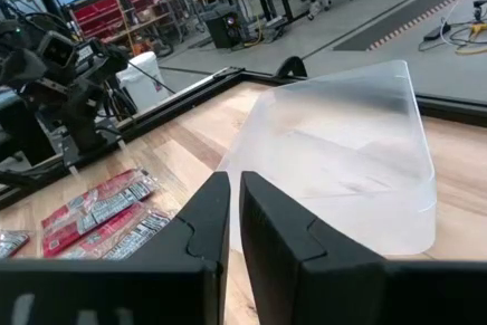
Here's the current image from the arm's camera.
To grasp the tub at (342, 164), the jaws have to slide right.
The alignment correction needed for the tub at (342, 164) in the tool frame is 14.5 cm right and 12.3 cm down.
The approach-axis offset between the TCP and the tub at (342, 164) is 26.0 cm.
